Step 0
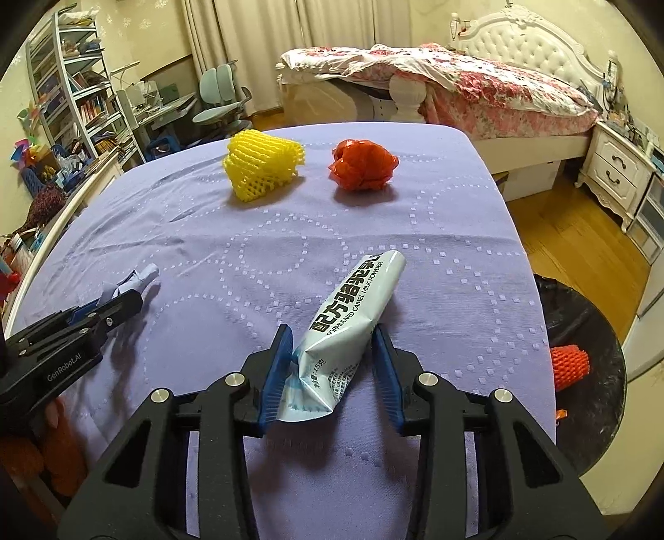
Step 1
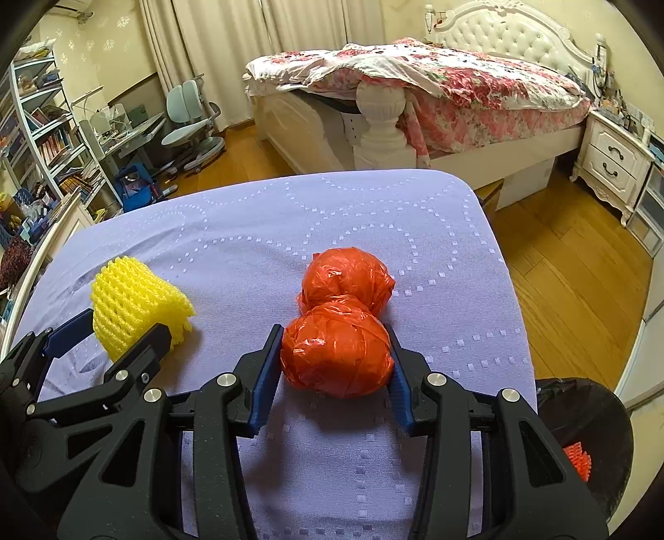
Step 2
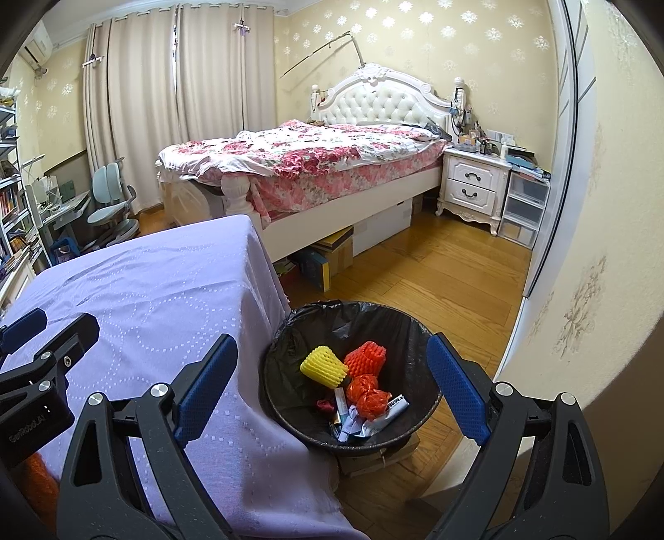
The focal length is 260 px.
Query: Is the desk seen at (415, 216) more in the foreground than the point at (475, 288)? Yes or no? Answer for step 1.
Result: No.
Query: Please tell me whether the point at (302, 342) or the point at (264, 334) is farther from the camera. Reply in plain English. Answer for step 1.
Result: Comparing how far the point at (302, 342) and the point at (264, 334) are from the camera, the farther is the point at (264, 334).
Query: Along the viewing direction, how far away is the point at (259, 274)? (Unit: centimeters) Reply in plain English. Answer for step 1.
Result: Along the camera's viewing axis, the point at (259, 274) is 16.6cm out.
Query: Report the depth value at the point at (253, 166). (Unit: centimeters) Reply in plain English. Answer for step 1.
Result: The distance from the camera to the point at (253, 166) is 163.3cm.
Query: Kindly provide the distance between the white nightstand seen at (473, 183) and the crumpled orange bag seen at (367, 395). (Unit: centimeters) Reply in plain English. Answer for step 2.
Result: Going straight from the white nightstand seen at (473, 183) to the crumpled orange bag seen at (367, 395) covers 176.3cm.
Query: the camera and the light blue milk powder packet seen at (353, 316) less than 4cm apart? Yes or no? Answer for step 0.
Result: No.
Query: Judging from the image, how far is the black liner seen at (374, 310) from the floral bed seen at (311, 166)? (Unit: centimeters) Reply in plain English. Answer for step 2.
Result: The actual distance between the black liner seen at (374, 310) and the floral bed seen at (311, 166) is close to 65.7cm.
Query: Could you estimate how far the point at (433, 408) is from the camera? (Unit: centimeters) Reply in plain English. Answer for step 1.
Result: The camera is separated from the point at (433, 408) by 6.5cm.
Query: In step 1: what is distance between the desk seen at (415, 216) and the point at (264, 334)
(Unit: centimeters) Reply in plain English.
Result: The 3D distance between the desk seen at (415, 216) and the point at (264, 334) comes to 12.8cm.
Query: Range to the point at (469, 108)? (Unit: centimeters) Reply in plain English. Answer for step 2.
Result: Measured from the camera, the point at (469, 108) is 161.5cm away.
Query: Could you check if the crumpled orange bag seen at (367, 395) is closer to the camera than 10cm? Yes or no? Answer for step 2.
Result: No.
